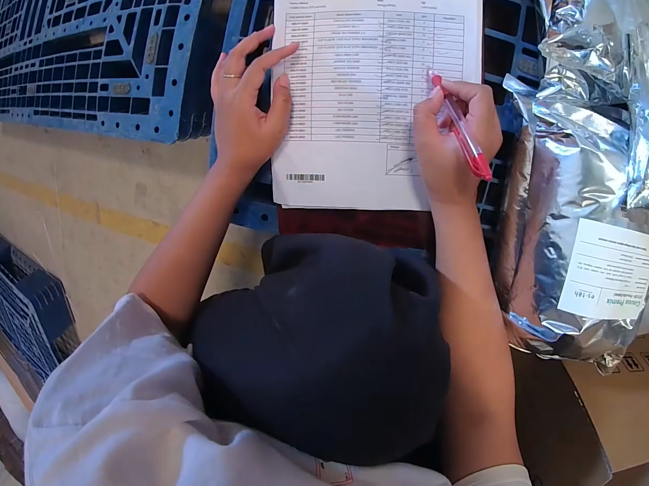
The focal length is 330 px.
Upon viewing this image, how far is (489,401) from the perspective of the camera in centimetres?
25.8

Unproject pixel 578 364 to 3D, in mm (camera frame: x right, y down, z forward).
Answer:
(353, 186, 344)

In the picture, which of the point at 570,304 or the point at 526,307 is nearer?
the point at 570,304

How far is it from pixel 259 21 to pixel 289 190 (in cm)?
19.7

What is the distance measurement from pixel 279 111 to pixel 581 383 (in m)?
0.499

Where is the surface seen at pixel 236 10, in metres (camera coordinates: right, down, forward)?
(-0.113, -0.260, 0.299)

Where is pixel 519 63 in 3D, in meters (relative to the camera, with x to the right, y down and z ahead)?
(0.196, -0.186, 0.258)

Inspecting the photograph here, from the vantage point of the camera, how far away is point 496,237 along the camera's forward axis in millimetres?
322

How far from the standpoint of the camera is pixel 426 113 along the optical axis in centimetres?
26.0

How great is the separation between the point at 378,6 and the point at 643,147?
0.282m

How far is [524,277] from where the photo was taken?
26.3cm

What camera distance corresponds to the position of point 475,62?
265 millimetres

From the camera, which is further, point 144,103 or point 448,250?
point 144,103

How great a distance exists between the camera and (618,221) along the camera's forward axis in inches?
7.35

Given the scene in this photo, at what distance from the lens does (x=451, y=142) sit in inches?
10.08

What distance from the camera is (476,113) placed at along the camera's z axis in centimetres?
23.6

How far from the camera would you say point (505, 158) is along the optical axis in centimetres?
29.7

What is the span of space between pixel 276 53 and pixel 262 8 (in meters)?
0.082

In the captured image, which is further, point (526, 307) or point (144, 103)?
point (144, 103)

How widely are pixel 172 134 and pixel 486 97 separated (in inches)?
14.36

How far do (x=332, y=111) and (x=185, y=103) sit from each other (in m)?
0.200
